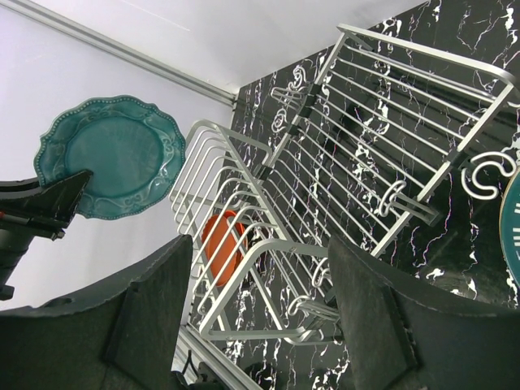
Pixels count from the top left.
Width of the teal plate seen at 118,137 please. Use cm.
It's about 19.4 cm across.

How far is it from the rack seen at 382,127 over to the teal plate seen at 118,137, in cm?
~41.0 cm

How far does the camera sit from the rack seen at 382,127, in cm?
The depth is 51.3 cm.

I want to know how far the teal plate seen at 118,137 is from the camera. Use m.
Somewhere near 0.466 m.

